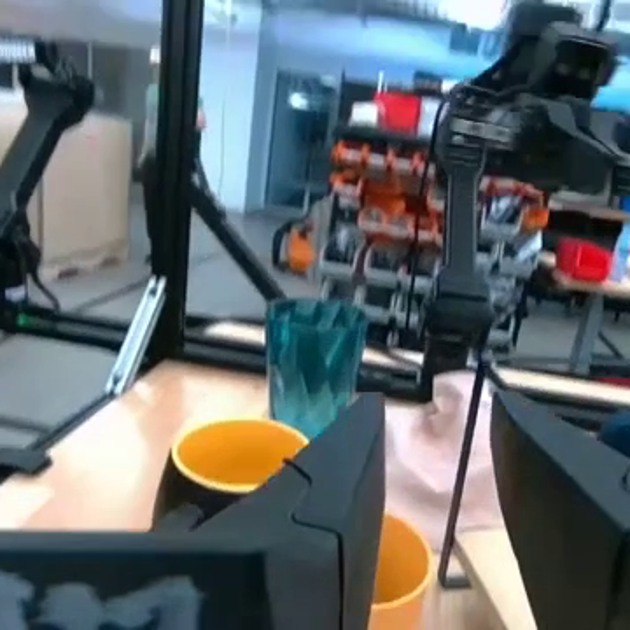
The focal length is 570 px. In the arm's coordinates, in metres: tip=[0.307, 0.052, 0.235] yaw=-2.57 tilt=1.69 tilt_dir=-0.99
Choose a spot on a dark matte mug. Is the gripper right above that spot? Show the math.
Dark matte mug: pixel (230, 454)
Spot straight below the gripper: below the picture
Offset right in the picture ≈ -0.094 m
Offset up in the picture ≈ 0.241 m
Picture right, in the arm's axes = (cos(yaw), sin(yaw)) = (cos(-2.57), sin(-2.57)) = (-0.841, -0.541)
Picture up, in the arm's axes = (-sin(yaw), cos(yaw)) = (0.541, -0.841)
Move = offset right × picture right + offset up × picture up = -0.094 × (-0.841, -0.541) + 0.241 × (0.541, -0.841) = (0.209, -0.152) m
Goal = tip + move = (0.307, 0.052) + (0.209, -0.152) = (0.516, -0.100) m
Length of the move = √(0.209² + (-0.152)²) = 0.258 m
Lined up (within 0.02 m)? 0.258 ≥ 0.02, so no
